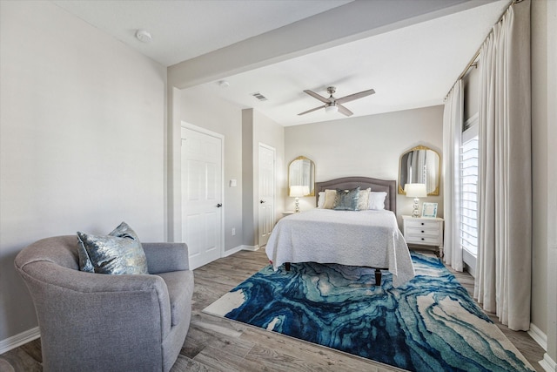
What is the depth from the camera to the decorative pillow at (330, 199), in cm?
466.0
